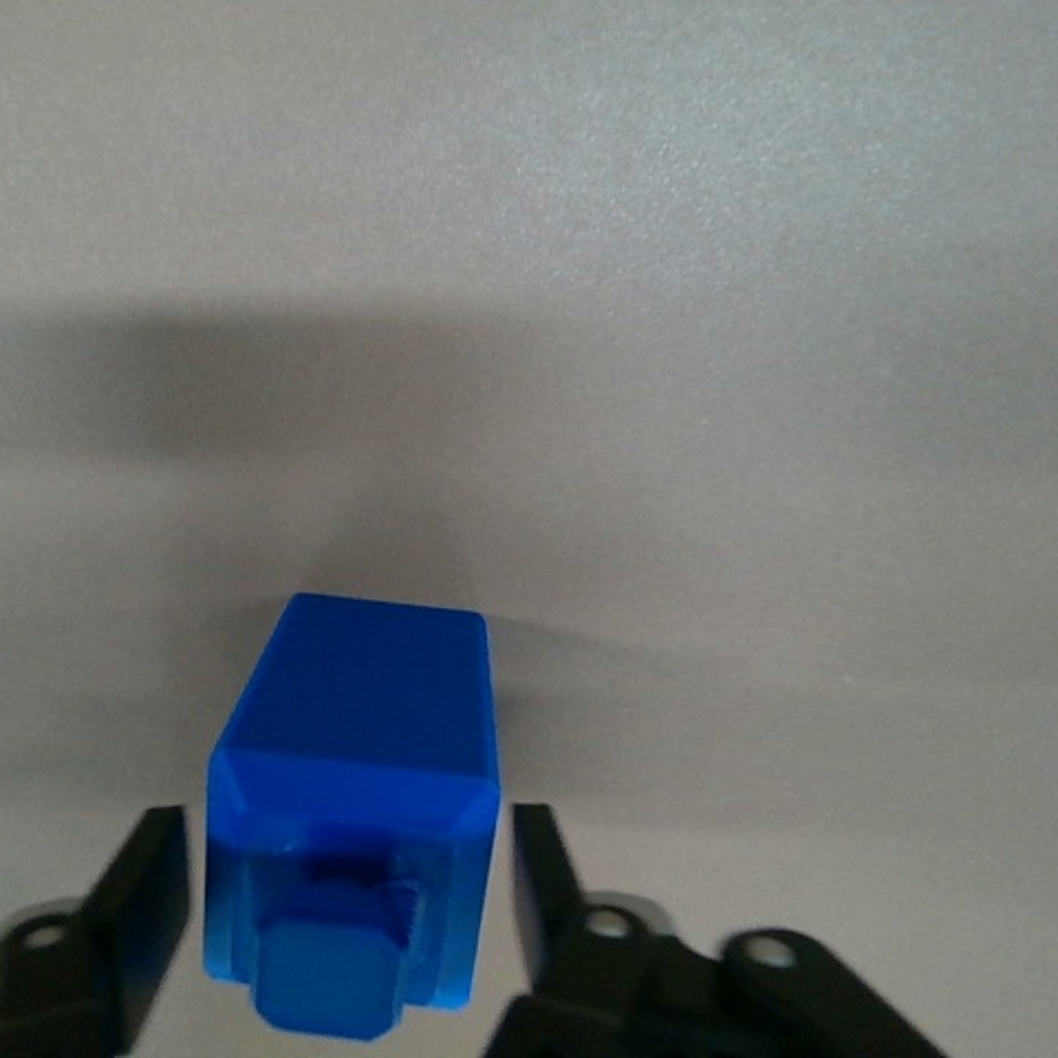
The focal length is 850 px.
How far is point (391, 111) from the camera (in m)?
0.163
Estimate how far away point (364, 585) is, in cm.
19.1
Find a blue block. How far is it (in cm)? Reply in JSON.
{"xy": [353, 840], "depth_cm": 12.8}
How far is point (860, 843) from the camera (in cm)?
20.4
